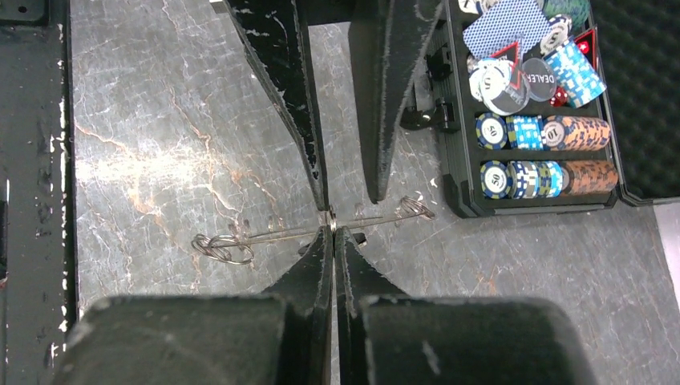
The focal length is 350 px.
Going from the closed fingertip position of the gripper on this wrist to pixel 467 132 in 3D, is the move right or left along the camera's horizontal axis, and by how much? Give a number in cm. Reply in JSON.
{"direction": "right", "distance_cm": 13.1}

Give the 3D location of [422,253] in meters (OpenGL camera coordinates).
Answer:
(0.092, -0.065, -0.378)

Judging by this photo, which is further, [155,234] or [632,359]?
[632,359]

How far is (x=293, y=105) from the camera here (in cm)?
11.1

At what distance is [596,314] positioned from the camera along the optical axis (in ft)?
1.412

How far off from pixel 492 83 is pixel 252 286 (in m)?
0.319

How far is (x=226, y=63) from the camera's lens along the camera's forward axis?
0.351 meters

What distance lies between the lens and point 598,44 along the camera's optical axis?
43.5cm

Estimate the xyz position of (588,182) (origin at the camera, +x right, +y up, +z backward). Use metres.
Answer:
(0.270, 0.012, -0.371)

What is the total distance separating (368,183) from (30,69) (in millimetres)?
337

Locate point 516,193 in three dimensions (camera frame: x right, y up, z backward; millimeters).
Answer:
(182, 0, -353)

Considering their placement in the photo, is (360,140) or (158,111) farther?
(158,111)

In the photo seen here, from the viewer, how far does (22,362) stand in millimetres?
268

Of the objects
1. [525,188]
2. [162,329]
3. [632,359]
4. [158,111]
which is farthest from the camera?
[632,359]

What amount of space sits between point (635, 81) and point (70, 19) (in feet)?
2.022

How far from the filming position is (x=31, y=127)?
0.294 meters

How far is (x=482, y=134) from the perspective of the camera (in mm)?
355

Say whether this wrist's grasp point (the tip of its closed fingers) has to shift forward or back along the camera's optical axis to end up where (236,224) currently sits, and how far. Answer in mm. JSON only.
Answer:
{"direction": "forward", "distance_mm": 179}

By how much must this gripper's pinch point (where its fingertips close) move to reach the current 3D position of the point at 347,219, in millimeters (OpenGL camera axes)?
(11, -10, -210)

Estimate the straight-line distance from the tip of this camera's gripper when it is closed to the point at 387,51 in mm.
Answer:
77

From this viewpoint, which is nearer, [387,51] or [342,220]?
[387,51]

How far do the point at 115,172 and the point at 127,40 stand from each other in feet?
0.425

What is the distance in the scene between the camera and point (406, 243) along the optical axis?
374 mm

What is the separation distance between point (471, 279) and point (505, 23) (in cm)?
28.5

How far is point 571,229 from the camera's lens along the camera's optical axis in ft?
1.445

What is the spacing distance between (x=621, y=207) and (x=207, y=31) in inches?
22.35

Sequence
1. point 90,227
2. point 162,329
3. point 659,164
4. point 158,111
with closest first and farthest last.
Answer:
1. point 162,329
2. point 90,227
3. point 158,111
4. point 659,164
